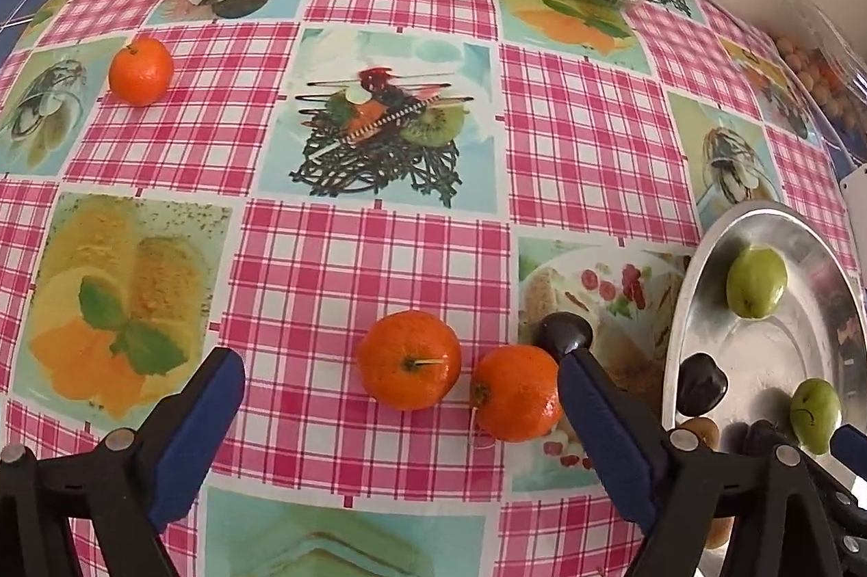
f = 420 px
**Question:** Width across the tangerine at (409, 355), please.
**Answer:** 1.4 inches

**Question:** Give me the range from the camera to the tangerine at (409, 355).
**Answer:** 5.4 inches

